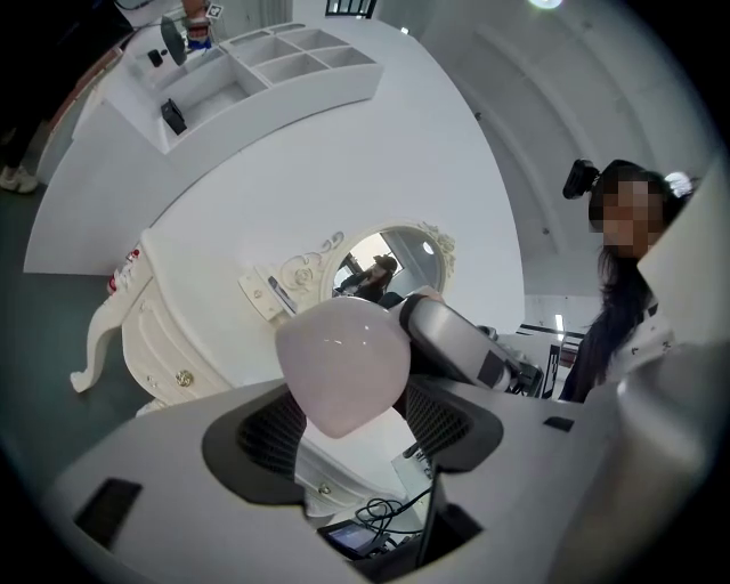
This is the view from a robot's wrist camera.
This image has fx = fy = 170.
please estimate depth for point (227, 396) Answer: approx. 65 millimeters
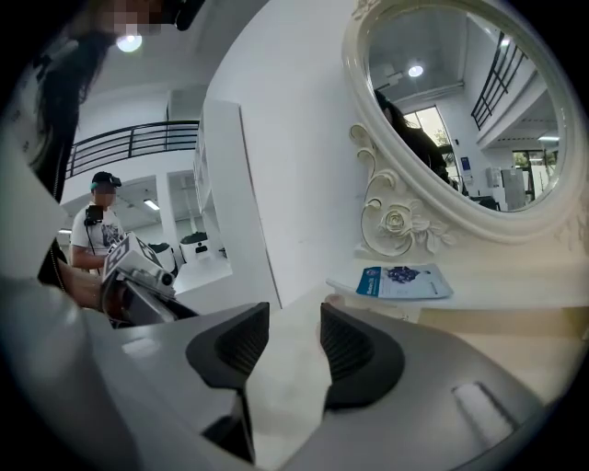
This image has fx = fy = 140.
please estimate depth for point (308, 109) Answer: approx. 367 millimeters
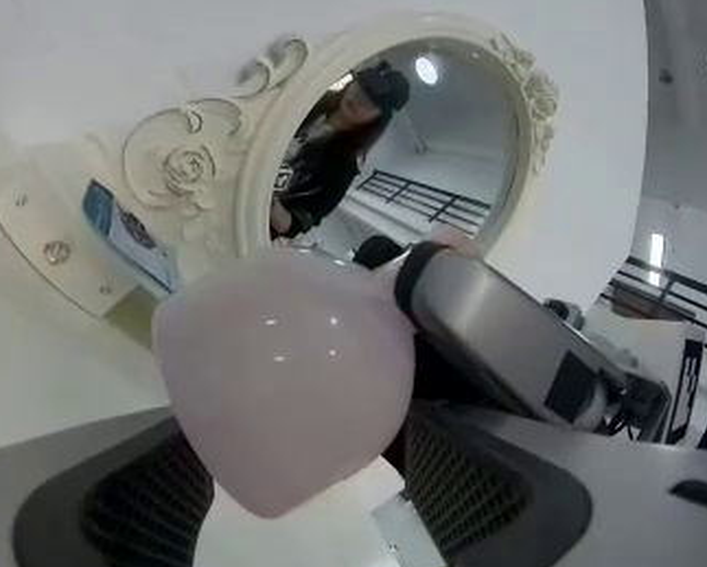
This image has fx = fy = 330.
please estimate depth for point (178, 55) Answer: approx. 349 millimeters
